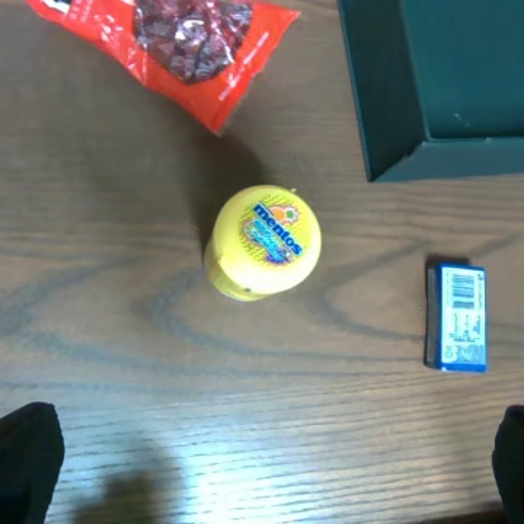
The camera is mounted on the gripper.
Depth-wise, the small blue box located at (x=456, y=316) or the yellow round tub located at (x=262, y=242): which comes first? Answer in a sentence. That's the yellow round tub.
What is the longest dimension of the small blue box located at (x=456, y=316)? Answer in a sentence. I'd guess 3.2 inches.
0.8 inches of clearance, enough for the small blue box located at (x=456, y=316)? No.
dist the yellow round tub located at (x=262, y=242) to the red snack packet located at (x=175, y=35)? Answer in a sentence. I get 6.7 inches.
